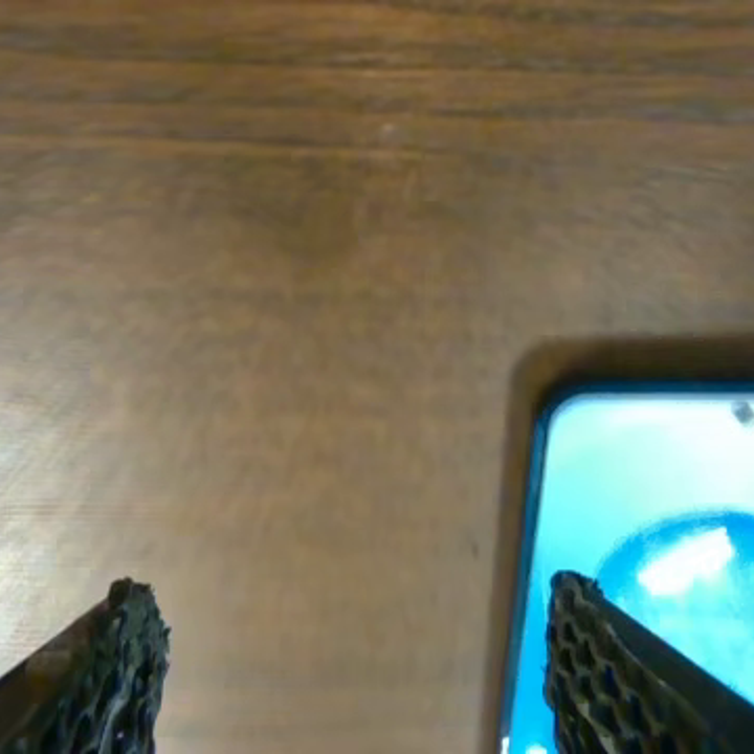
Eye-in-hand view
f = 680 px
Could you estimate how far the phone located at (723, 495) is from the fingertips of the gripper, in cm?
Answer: 8.1
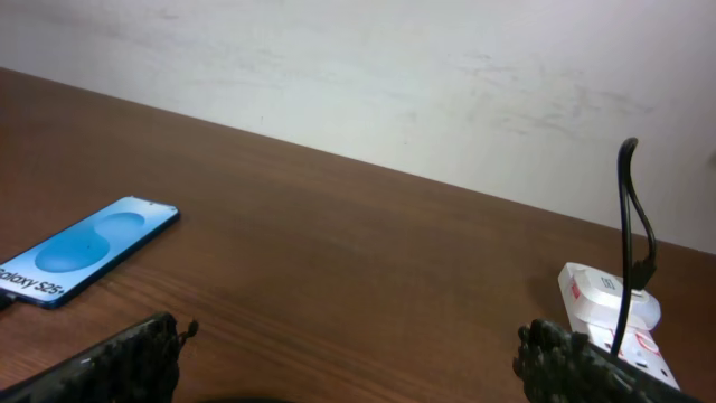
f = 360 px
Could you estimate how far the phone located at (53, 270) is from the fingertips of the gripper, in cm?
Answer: 33.3
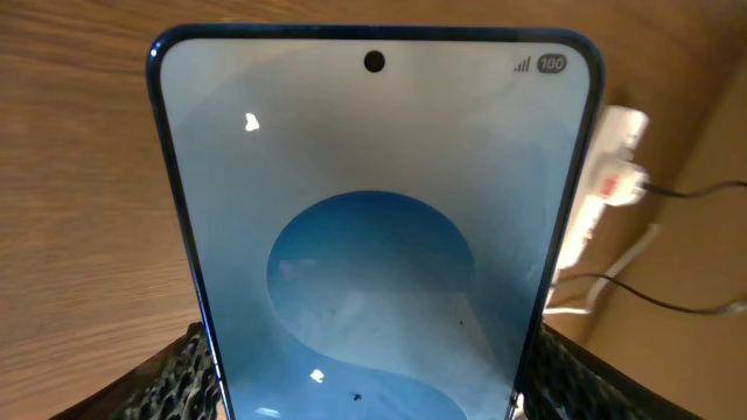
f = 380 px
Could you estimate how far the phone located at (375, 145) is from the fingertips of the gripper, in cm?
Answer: 5.4
